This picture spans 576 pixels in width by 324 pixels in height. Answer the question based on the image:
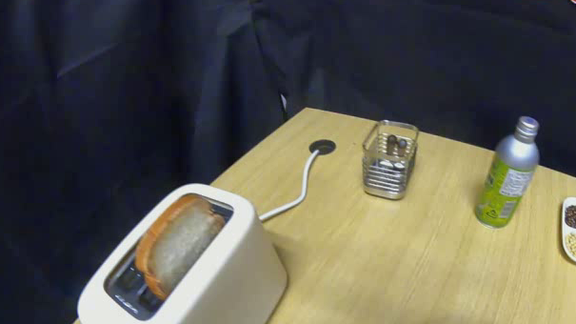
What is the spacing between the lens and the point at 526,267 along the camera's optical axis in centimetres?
32.5

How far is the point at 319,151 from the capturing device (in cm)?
65.6

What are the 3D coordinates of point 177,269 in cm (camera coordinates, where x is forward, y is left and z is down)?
(24.9, 10.1, 10.2)

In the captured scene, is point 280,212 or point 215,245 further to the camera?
point 280,212

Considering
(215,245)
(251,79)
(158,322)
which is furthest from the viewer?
(251,79)

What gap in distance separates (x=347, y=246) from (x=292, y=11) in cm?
79.7

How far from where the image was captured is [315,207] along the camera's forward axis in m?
0.520

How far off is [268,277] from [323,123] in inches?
20.27

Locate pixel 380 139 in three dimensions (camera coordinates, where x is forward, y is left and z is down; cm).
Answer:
(50.8, -15.2, -4.6)

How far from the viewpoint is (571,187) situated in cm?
42.4

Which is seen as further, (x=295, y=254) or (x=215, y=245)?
(x=295, y=254)

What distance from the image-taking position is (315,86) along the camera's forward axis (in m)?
1.015

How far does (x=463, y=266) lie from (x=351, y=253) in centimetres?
16.4

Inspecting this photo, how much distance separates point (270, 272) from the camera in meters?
0.332

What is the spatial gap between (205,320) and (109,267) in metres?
0.113

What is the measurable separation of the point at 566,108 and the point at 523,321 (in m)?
0.496

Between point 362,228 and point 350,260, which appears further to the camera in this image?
point 362,228

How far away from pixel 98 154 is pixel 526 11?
1.058 meters

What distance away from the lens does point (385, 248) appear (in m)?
0.419

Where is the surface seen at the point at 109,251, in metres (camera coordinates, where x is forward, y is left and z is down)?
(0.794, 0.549, 0.272)

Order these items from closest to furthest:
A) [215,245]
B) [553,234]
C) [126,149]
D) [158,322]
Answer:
[158,322] < [215,245] < [553,234] < [126,149]

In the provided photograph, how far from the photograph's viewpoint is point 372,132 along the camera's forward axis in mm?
518

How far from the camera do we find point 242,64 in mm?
968
